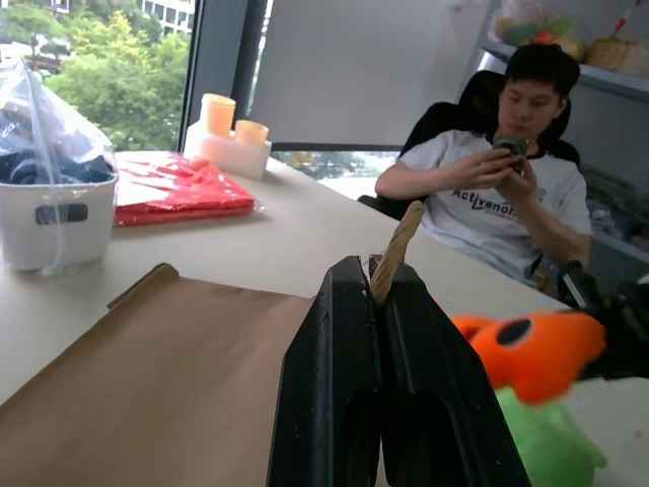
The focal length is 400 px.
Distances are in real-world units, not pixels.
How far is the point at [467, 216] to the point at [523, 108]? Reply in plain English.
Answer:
The point at [467, 216] and the point at [523, 108] are 301 millimeters apart.
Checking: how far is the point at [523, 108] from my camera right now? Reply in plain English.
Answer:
The point at [523, 108] has a depth from the camera of 956 millimeters.
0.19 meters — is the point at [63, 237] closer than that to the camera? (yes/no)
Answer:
no
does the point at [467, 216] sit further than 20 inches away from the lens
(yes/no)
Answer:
yes
